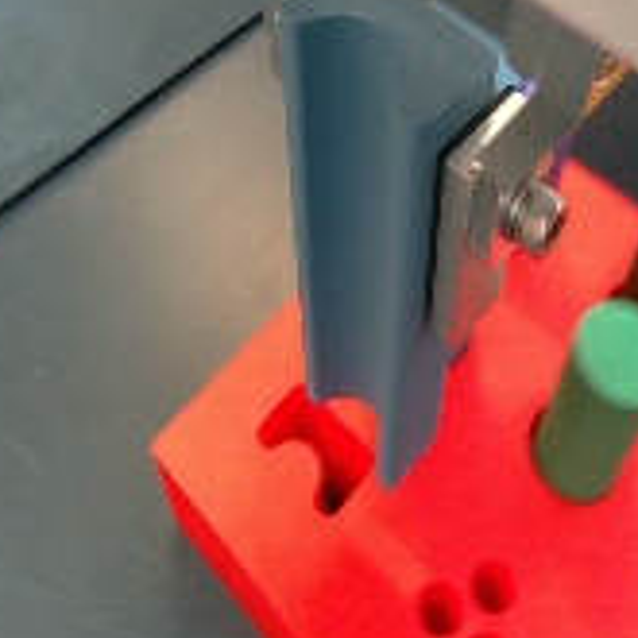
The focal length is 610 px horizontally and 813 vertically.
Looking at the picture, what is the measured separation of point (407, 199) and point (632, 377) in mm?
112

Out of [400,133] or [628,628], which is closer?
[400,133]

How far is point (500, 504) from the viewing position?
21.9cm

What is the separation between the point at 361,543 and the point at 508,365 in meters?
0.087

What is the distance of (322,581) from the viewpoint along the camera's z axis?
20.6 centimetres

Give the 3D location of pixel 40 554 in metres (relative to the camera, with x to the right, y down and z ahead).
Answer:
(-0.120, 0.077, 0.267)

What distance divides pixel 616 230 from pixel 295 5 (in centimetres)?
22.2

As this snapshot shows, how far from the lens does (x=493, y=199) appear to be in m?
0.108

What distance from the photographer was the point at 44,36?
0.384m

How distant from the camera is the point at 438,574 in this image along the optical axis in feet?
0.678

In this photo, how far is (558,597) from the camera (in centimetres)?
20.1

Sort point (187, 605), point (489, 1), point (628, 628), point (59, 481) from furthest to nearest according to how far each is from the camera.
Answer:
point (489, 1) > point (59, 481) > point (187, 605) > point (628, 628)

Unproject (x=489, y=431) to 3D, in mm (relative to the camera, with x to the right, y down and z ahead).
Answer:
(68, 33, 234)

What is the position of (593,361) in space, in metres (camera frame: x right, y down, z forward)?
(0.089, 0.010, 0.189)

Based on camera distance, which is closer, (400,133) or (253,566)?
(400,133)

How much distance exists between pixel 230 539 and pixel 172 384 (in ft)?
0.352

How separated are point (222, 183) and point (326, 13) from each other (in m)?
0.263

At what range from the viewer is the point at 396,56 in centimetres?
11.9

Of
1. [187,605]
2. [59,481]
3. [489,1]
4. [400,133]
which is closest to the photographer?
[400,133]

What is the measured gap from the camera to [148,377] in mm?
310

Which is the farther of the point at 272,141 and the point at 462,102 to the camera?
the point at 272,141

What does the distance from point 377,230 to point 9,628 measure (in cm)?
20.8

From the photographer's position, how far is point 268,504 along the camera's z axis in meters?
0.221
